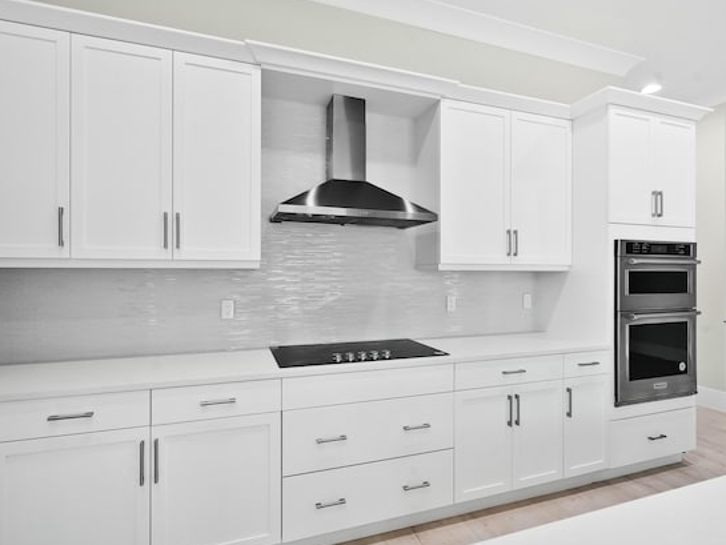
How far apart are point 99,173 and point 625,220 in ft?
10.0

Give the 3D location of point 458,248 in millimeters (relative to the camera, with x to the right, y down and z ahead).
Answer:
(603, -151, 2714)

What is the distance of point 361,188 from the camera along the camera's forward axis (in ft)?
8.38

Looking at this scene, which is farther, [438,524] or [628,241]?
[628,241]

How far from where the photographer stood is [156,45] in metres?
2.09

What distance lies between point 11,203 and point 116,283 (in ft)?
1.95

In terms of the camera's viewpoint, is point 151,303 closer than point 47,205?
No

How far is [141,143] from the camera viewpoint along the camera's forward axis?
6.82 ft

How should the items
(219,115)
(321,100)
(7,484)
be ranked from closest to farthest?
(7,484) → (219,115) → (321,100)

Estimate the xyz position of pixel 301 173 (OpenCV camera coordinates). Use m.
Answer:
(-0.38, -0.61, 2.68)

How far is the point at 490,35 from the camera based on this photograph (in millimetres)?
3110

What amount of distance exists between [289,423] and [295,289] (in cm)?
86

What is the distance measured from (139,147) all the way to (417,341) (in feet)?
6.40

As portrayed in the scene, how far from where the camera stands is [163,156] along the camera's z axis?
2110 millimetres

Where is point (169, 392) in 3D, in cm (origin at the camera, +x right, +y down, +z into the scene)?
(-83, 52, 187)

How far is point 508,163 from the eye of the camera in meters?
2.84

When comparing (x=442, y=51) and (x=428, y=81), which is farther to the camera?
(x=442, y=51)

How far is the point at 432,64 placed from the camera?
299 centimetres

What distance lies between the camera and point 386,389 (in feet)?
7.29

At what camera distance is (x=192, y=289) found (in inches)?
96.6

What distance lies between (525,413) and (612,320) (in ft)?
2.83

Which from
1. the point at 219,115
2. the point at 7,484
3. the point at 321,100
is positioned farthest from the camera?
the point at 321,100

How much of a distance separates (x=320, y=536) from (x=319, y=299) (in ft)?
4.18
